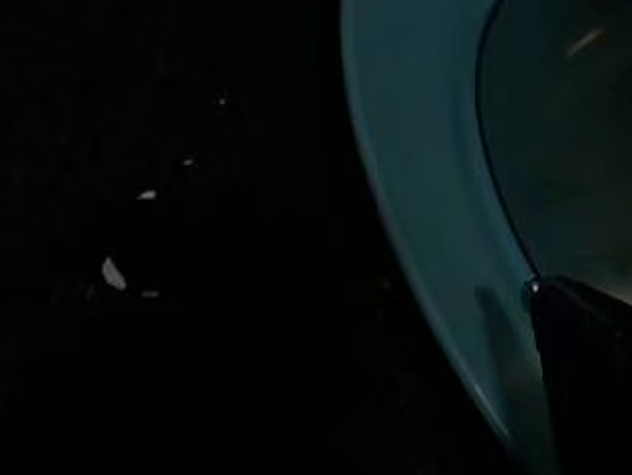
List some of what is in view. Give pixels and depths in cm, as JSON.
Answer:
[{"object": "blue plate", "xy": [412, 117], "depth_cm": 15.2}]

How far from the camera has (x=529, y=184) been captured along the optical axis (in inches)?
5.96

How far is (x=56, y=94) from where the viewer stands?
0.14 meters

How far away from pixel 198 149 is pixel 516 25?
0.218ft

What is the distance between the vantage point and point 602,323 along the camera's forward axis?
0.309 feet

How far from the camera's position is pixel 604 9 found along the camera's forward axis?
0.462 ft

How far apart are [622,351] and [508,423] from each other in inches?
1.77

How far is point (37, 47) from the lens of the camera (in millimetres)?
139

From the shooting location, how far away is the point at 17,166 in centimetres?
12.7

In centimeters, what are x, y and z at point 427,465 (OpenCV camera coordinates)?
(1.8, 3.6, 13.5)

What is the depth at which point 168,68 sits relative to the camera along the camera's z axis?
0.15 meters

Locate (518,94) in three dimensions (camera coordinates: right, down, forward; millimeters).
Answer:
(37, -26, 155)

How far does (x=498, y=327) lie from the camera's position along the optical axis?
5.47 inches

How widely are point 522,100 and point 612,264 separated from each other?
0.110 ft
